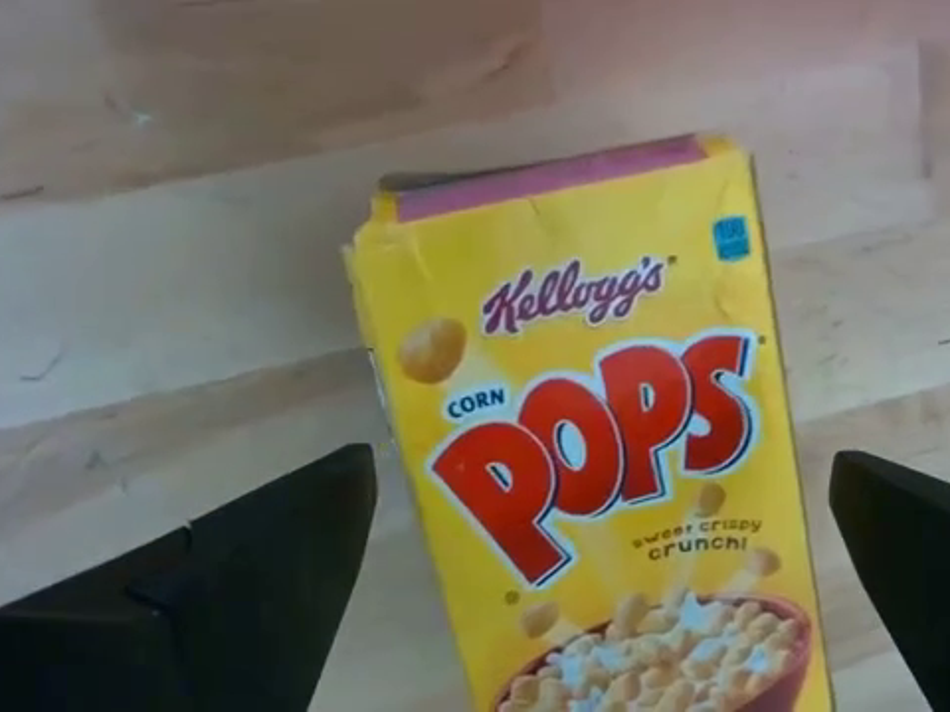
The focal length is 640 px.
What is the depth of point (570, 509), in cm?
11.7
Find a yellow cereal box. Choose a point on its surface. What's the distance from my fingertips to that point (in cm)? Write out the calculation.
Where the fingertips would meet: pixel (607, 474), depth ≈ 11.0 cm
Yellow cereal box: pixel (563, 289), depth ≈ 11.1 cm
Ahead = object depth − fingertip depth = 11.1 − 11.0 = 0.1 cm
Right of the fingertips ≈ -0.7 cm
Down from the fingertips ≈ -3.2 cm
Straight-line distance = √(ahead² + right² + down²) = √(0.1² + (-0.7)² + (-3.2)²) = 3.3 cm
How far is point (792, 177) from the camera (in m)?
0.157
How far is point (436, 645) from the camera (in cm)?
16.3
